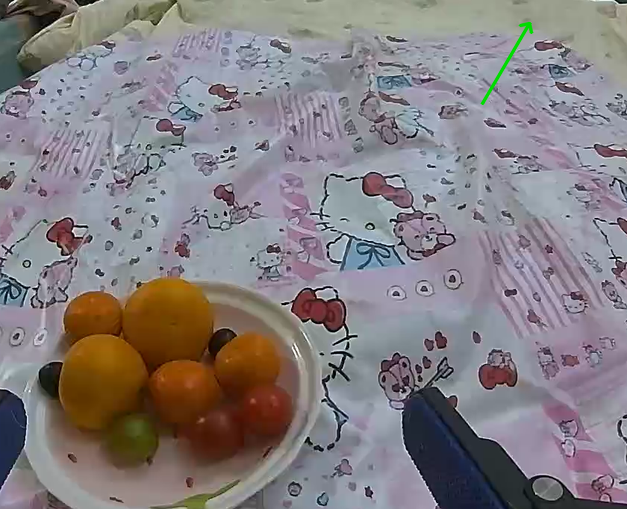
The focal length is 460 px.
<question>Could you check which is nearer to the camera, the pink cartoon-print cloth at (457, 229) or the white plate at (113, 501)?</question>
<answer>white plate</answer>
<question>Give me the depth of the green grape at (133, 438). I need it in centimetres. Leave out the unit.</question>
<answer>24.4</answer>
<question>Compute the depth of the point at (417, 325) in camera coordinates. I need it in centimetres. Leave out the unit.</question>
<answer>31.1</answer>
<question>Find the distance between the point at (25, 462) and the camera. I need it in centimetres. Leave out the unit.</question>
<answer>23.6</answer>
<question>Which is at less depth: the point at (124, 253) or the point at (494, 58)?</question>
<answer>point at (124, 253)</answer>
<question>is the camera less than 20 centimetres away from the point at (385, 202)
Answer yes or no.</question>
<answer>no</answer>
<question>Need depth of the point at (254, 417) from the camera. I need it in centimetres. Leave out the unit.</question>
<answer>24.6</answer>
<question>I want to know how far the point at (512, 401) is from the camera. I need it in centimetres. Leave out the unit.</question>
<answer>26.8</answer>
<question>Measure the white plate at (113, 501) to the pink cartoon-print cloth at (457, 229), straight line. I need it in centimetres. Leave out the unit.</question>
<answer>31.8</answer>
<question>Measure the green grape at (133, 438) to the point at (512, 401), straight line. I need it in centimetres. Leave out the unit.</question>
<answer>23.7</answer>
